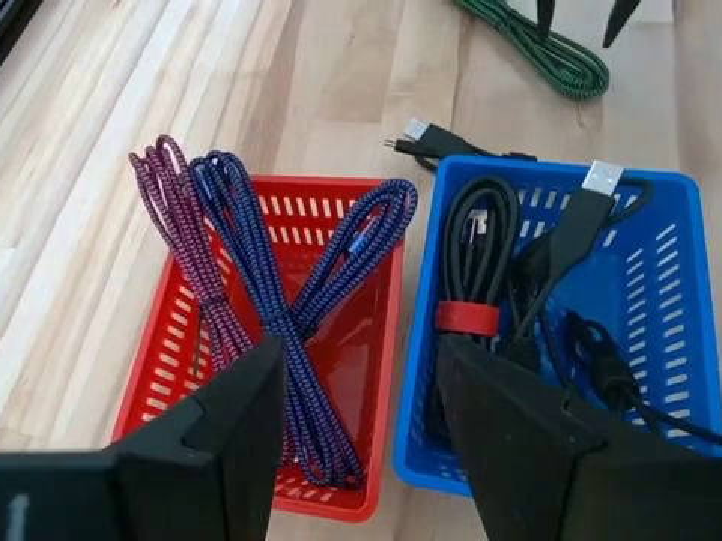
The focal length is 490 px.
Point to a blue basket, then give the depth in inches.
(673,302), 8.7 in
